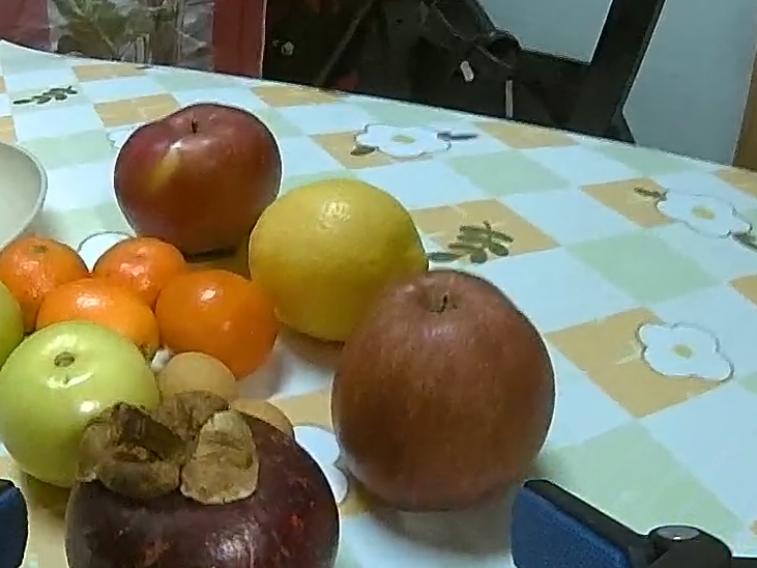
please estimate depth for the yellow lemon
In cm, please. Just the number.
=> 25.1
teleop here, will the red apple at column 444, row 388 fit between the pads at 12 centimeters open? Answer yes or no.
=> Yes.
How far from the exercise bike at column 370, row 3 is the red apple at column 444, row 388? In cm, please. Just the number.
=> 111.2
